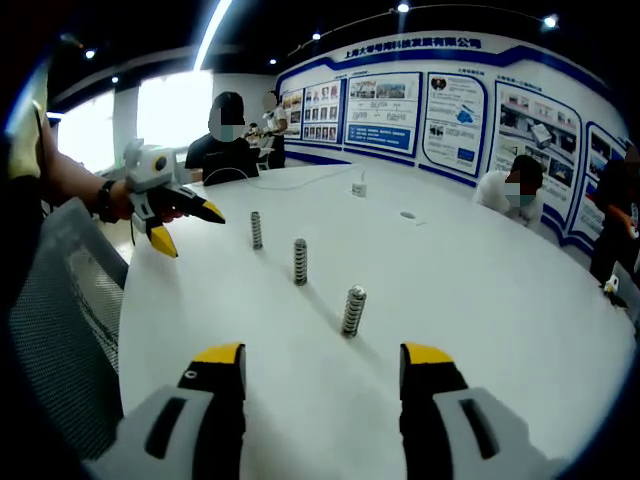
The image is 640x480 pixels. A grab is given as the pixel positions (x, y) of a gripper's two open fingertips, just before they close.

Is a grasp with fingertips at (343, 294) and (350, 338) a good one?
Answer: Yes

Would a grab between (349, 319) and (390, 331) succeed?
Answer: No

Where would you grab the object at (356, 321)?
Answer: [[345, 295], [364, 336]]

